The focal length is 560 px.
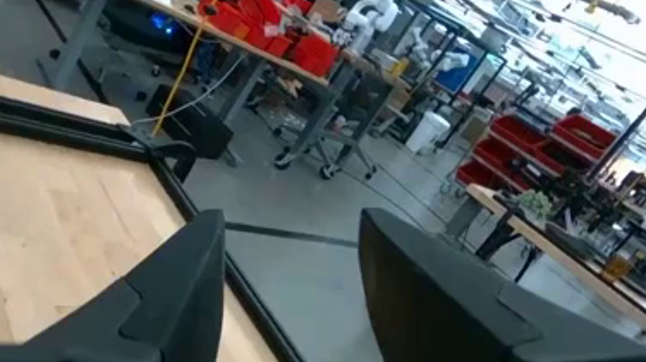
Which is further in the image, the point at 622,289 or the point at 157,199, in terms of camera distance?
the point at 622,289

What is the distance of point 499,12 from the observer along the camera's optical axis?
5.408 metres

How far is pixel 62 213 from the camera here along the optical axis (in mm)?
624

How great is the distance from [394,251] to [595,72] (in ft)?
18.586

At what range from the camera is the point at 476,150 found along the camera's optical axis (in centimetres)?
518.1

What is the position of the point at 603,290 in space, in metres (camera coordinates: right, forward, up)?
(1.077, 2.395, -0.420)

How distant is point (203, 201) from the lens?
2.872m

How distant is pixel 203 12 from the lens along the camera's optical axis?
2938 millimetres

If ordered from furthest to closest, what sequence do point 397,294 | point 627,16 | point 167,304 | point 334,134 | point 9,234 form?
point 627,16 > point 334,134 > point 9,234 > point 397,294 > point 167,304

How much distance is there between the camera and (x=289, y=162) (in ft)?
13.476

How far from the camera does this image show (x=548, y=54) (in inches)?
208.29

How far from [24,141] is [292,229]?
8.499ft

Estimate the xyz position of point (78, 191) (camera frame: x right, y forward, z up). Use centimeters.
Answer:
(-31.6, 68.2, -1.5)

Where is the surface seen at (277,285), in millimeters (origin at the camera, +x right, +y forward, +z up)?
(-222, 2633, -485)

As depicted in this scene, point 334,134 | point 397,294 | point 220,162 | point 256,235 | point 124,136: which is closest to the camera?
point 397,294

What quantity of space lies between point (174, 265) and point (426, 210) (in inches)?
187.49

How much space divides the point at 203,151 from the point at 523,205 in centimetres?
178.8

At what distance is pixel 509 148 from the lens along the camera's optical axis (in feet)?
16.772

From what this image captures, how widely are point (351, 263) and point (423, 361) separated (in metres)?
3.301

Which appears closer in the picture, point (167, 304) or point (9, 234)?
point (167, 304)

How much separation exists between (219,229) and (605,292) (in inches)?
101.62

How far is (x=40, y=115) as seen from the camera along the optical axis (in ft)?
2.455

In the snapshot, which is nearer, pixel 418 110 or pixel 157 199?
pixel 157 199
